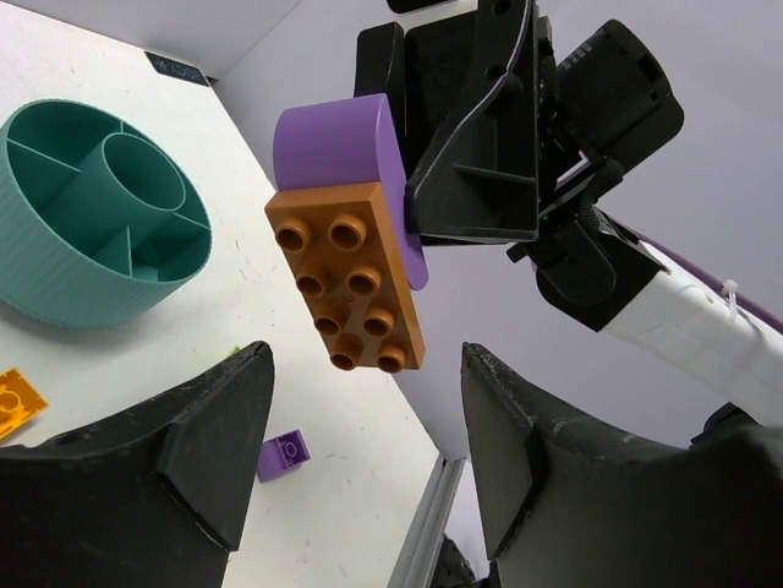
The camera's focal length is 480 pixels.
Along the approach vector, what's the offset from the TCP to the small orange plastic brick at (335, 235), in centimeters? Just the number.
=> 1.0
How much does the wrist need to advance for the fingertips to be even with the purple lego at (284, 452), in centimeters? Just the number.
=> 9.1
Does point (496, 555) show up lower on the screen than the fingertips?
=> yes
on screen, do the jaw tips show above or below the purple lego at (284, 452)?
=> above
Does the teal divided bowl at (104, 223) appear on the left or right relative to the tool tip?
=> left
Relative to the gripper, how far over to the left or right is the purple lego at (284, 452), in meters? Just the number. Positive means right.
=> -0.087
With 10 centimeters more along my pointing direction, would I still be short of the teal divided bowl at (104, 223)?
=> yes
